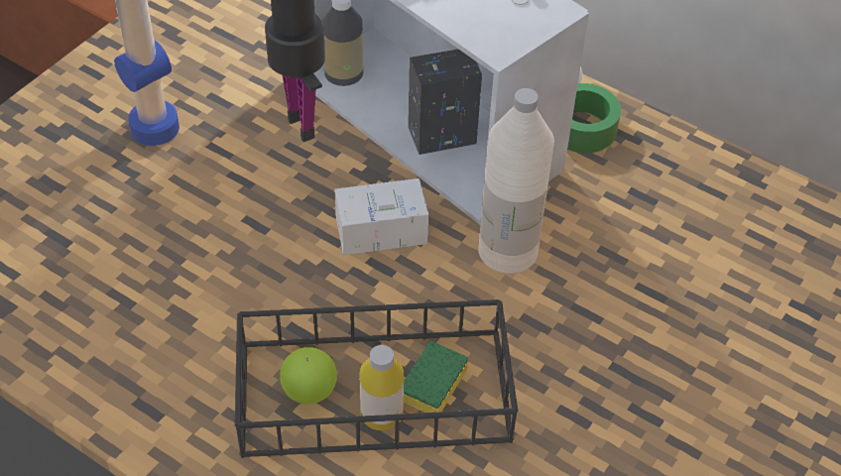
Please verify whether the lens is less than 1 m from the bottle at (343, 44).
No.

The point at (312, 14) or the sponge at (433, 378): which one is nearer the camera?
Depth-wise, of the point at (312, 14) and the sponge at (433, 378), the nearer is the point at (312, 14).

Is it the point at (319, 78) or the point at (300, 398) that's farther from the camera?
Of the pair the point at (319, 78) and the point at (300, 398), the one farther out is the point at (319, 78).

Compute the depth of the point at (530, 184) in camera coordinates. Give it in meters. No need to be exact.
Relative to the camera, the point at (530, 184) sits at a depth of 1.7 m.

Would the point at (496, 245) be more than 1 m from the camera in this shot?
Yes.

